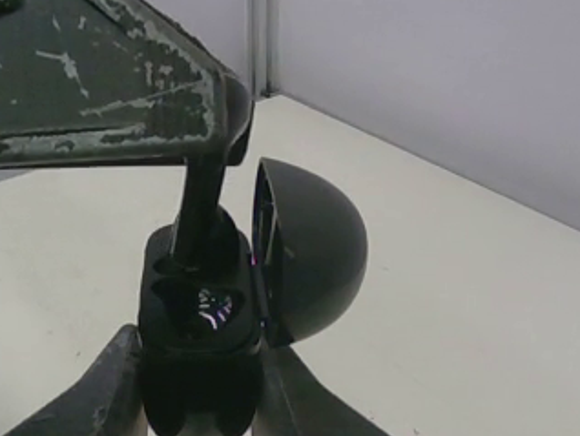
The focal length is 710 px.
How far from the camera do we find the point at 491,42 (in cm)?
69.7

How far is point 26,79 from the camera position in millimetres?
102

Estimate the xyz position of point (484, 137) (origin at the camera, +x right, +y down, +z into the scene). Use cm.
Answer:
(19.0, -7.8, 73.5)

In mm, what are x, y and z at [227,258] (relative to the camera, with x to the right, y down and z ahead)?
(-12, 8, 131)

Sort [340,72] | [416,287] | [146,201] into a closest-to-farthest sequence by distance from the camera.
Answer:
[416,287] → [146,201] → [340,72]

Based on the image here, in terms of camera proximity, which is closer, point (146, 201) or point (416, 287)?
point (416, 287)

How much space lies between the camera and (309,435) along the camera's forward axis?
89mm

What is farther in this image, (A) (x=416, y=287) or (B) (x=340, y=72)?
(B) (x=340, y=72)

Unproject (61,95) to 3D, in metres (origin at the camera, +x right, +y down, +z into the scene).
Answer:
(-0.034, -0.018, 0.103)

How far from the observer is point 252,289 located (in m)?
0.128

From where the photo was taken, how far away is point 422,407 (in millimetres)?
464

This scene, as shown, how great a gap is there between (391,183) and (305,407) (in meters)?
0.634

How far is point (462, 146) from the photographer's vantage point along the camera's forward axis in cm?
75.8

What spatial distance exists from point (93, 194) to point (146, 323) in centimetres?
59.5

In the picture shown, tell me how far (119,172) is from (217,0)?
291 mm

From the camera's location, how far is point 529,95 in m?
0.683

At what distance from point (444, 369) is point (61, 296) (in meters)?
0.295

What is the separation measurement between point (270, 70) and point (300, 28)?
0.088 m

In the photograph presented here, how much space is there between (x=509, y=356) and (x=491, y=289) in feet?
0.259

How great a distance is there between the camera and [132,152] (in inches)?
4.11

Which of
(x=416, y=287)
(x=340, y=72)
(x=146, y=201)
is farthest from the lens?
(x=340, y=72)

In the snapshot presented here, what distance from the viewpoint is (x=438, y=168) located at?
75.1 centimetres
